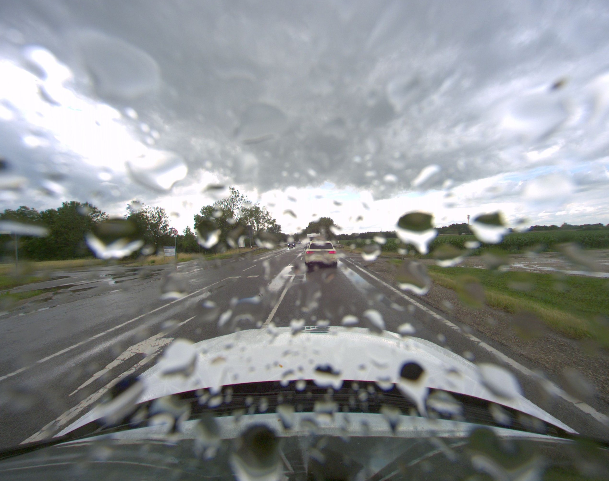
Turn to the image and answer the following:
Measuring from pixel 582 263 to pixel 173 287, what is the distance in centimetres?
2240

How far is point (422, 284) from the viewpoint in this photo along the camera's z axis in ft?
25.9

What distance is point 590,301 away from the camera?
659 cm

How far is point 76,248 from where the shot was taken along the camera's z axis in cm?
4560

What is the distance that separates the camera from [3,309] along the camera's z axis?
6.75 meters

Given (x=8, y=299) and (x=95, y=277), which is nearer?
(x=8, y=299)

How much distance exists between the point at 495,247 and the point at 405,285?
23.8 m

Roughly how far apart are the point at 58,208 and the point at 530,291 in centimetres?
6642

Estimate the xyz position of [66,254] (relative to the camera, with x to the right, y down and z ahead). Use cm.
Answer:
(-4462, 264, 4450)

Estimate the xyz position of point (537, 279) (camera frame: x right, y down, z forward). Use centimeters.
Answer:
(955, 159, 943)

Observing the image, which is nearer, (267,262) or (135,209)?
(267,262)

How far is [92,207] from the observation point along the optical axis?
47.5 m

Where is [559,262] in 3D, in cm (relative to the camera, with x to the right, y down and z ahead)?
(1635, 139, 1470)

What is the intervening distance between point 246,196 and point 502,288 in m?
40.1

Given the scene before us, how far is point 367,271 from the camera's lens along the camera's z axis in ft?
34.4

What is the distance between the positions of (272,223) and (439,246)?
4263 centimetres

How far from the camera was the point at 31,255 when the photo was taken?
145ft

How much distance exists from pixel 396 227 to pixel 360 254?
8.31 m

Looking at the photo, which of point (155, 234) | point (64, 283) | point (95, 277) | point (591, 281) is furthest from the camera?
point (155, 234)

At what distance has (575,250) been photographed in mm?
22959

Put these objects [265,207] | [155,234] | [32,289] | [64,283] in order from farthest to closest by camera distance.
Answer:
[265,207]
[155,234]
[64,283]
[32,289]

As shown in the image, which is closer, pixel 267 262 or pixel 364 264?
pixel 364 264

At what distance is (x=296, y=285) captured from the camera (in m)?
7.84
